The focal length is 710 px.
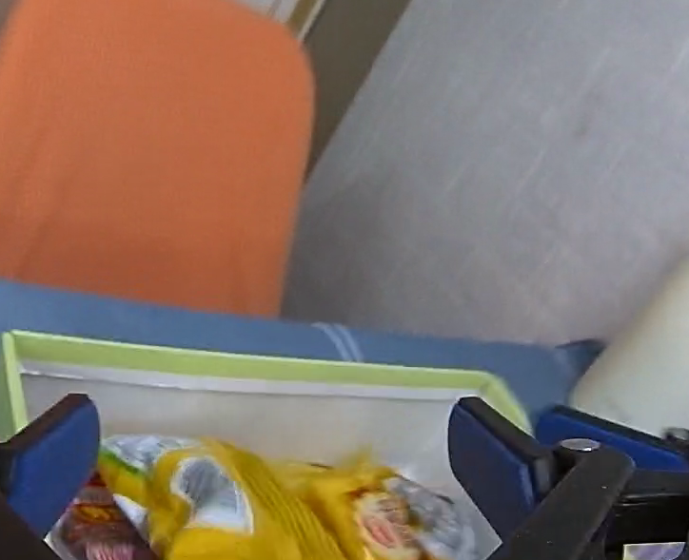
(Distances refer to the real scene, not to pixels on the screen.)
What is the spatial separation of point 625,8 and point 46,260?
2.371ft

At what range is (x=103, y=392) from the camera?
27.7 centimetres

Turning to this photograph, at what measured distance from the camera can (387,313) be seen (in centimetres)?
104.9

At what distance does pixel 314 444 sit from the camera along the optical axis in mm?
368

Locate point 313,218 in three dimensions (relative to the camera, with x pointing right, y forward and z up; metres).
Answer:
(-0.053, 1.221, 0.107)

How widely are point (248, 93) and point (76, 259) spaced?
24.2 centimetres

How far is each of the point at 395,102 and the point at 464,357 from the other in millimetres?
587

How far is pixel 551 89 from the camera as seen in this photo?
0.867 metres

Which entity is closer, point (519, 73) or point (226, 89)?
point (226, 89)

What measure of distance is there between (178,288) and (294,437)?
16.05 inches

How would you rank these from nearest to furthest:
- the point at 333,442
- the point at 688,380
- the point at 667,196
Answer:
the point at 333,442 → the point at 688,380 → the point at 667,196

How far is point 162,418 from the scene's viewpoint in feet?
0.991

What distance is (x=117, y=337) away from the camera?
40.4 centimetres

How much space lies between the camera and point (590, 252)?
799 mm

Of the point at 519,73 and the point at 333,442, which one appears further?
the point at 519,73

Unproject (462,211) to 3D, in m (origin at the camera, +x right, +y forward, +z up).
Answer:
(0.163, 0.961, 0.093)

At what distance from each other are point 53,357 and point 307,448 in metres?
0.156

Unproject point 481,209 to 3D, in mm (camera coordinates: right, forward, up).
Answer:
(183, 935, 93)

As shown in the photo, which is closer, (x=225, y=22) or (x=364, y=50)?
(x=225, y=22)

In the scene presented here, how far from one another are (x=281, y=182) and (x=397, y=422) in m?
0.425

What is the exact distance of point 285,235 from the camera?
78.6cm

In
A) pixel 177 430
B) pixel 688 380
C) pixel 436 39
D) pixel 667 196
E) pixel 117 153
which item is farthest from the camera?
pixel 436 39

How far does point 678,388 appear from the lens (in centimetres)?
56.2
